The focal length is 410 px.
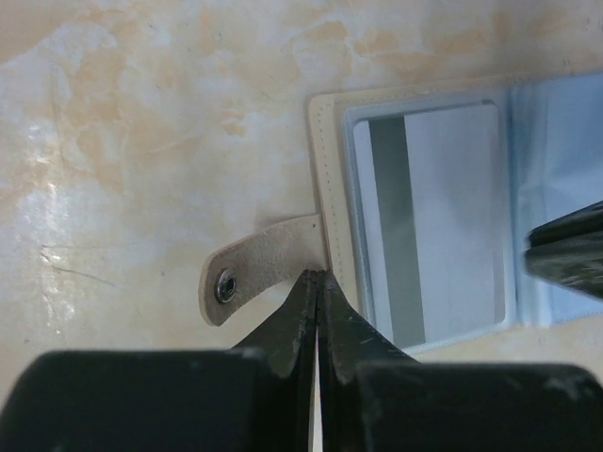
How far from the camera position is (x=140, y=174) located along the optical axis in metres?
0.138

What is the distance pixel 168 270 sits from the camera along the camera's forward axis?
0.145 metres

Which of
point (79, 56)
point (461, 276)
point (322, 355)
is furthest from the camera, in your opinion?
point (461, 276)

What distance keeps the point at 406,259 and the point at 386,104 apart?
0.056 metres

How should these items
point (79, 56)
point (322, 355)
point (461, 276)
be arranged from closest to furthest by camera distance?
1. point (322, 355)
2. point (79, 56)
3. point (461, 276)

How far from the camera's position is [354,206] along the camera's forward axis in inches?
5.67

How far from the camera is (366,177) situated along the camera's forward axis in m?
0.142

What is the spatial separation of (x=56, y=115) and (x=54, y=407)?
0.412 feet

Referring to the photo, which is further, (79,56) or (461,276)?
(461,276)

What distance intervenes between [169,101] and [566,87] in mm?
143

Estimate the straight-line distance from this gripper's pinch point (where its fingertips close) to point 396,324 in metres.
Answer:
0.035

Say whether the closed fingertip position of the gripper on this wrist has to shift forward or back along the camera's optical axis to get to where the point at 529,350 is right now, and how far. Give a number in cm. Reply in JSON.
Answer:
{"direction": "forward", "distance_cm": 2.4}

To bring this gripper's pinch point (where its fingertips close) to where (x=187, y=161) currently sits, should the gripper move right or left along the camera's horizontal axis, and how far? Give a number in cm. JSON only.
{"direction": "left", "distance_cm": 4.4}

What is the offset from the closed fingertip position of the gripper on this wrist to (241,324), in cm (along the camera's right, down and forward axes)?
(-2.8, 1.7, 0.4)

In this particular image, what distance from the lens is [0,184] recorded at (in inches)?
5.22

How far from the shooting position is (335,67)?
0.140 m

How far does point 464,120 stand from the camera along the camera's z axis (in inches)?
5.66

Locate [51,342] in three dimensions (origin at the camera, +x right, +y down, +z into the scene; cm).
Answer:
(-8.7, 4.1, 14.5)

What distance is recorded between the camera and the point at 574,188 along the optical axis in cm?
15.3

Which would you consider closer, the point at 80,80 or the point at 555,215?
the point at 80,80

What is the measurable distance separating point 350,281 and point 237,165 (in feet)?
0.190

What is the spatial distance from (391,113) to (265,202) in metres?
0.054

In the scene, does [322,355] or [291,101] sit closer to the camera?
[322,355]

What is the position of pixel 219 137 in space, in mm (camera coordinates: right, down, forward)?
(-28, -30, 139)

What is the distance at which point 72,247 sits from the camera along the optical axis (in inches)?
5.49

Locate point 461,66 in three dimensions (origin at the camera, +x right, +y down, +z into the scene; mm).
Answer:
(58, -58, 145)

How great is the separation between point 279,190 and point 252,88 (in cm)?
3.6
